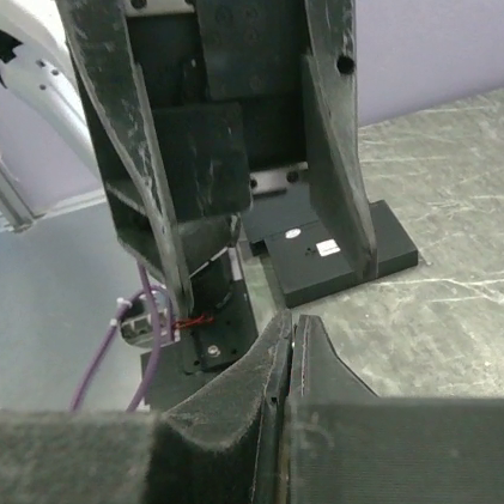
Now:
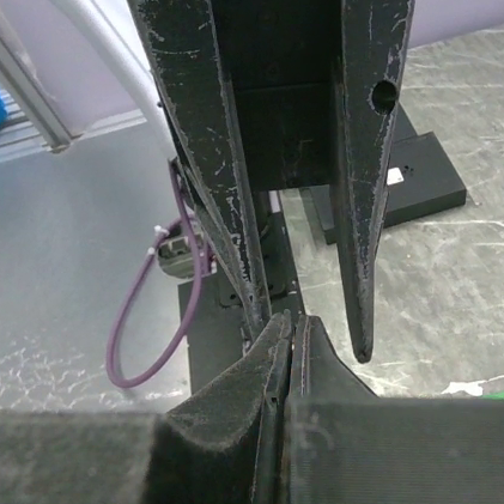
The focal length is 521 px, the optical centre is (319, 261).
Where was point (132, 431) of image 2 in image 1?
on the gripper
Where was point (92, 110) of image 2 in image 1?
[56, 191]
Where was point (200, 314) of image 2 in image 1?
[162, 380]
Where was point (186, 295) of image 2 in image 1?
[147, 361]
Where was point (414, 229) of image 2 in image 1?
[372, 290]
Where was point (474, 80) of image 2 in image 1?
[419, 154]
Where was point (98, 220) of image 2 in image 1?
[59, 295]
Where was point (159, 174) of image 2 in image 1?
[122, 248]
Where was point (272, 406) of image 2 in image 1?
on the gripper
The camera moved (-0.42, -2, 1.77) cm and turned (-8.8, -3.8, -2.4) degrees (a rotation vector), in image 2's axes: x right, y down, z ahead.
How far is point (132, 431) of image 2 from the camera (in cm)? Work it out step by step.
Match in image 1: it moves with the camera, so can't triangulate
Depth ≈ 3.3 cm
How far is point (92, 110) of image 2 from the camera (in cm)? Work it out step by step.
Match in image 1: (56, 191)
Lens distortion: small
Corrected for the turn = (56, 191) rotated by (8.8, 3.8, 2.4) degrees = (95, 100)
Parallax in y = 100 − 110 = -10 px
Pixels from centre = 100 − 261 = -161 px
Depth = (focal length × move down − pixels from centre × move ahead) ÷ parallax = (521 × (-2) − (-161) × 1.77) ÷ (-10) = (-1042 − (-284.97)) ÷ (-10) = -757.03 ÷ (-10) = 75.7 cm
